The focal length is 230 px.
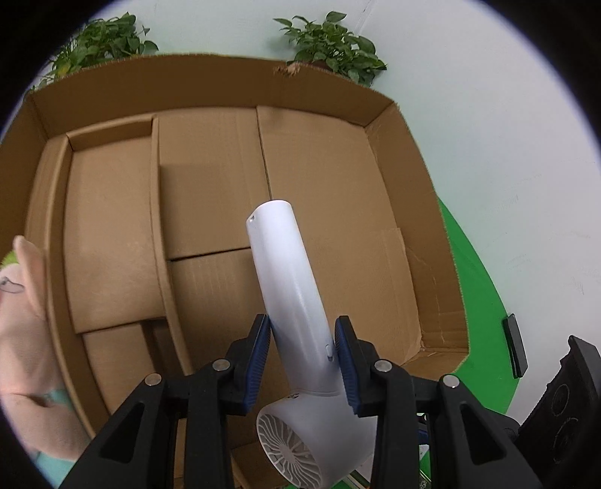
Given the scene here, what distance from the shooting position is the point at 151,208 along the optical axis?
0.112m

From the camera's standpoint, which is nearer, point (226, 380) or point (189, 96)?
point (226, 380)

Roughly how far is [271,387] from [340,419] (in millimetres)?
114

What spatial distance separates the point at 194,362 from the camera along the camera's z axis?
0.501 feet

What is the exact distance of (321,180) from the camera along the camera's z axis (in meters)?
0.249

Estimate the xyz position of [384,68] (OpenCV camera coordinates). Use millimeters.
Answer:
(320, -753, 632)

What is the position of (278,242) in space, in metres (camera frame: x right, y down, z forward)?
(-0.012, -0.009, 0.115)

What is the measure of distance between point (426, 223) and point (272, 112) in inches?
9.15

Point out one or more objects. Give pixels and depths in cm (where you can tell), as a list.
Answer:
- cardboard insert (109, 233): 10.7 cm
- black slab (515, 346)
- green cloth (477, 286): 42.4 cm
- open cardboard box (225, 83): 17.9 cm
- pink pig plush (23, 331)

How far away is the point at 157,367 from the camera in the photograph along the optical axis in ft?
0.397

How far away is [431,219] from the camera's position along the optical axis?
0.248 m

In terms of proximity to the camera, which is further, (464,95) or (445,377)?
(464,95)

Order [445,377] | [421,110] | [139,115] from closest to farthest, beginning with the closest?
[445,377] < [139,115] < [421,110]

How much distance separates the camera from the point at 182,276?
16.6cm

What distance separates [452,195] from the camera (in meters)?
0.571

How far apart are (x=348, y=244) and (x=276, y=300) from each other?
0.154 metres

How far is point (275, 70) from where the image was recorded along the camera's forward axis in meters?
0.180

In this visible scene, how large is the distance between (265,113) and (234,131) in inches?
1.93
